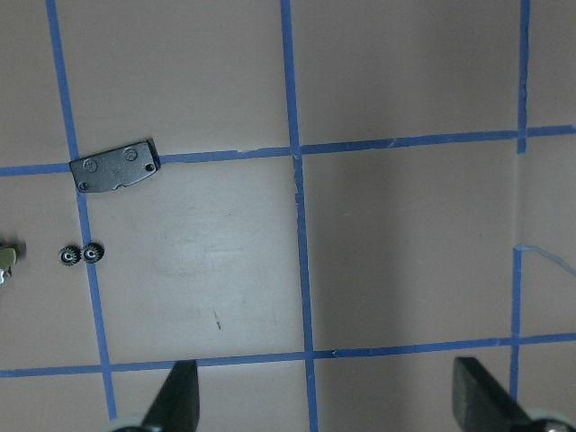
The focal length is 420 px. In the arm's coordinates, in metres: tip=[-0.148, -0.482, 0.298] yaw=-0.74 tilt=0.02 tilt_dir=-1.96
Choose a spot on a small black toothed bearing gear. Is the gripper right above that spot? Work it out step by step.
Small black toothed bearing gear: at (93, 252)
Where the gripper would land: (301, 233)
Offset right in the image ≈ -0.231 m
Offset up in the image ≈ -0.016 m
Image right, in the arm's axes = (cos(yaw), sin(yaw)) = (cos(-0.74), sin(-0.74)) = (0.738, -0.674)
Image up, in the arm's axes = (-sin(yaw), cos(yaw)) = (0.674, 0.738)
Move = offset right · image right + offset up · image up = -0.231 · (0.738, -0.674) + (-0.016) · (0.674, 0.738) = (-0.181, 0.144) m
Goal = tip + move = (-0.148, -0.482) + (-0.181, 0.144) = (-0.329, -0.338) m
Length of the move = √((-0.181)² + 0.144²) = 0.231 m
Lined up (within 0.02 m)? 0.231 ≥ 0.02, so no
